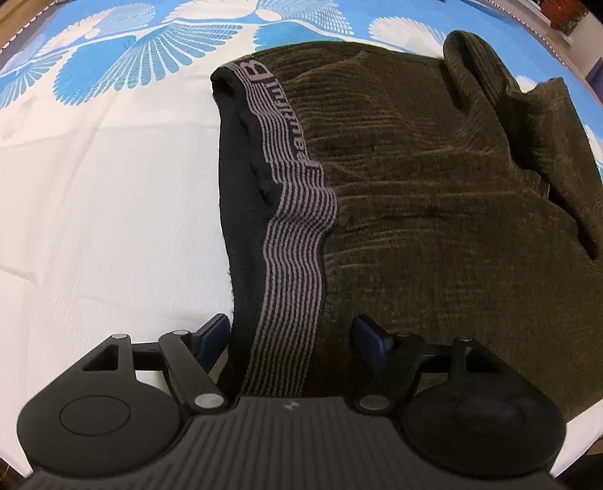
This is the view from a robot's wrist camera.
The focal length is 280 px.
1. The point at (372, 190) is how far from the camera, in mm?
About 186 mm
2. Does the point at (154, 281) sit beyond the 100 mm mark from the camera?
Yes
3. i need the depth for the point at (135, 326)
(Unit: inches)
About 6.1 in
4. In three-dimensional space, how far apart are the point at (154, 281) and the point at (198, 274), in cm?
About 3.0 cm
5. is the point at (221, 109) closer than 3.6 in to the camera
No
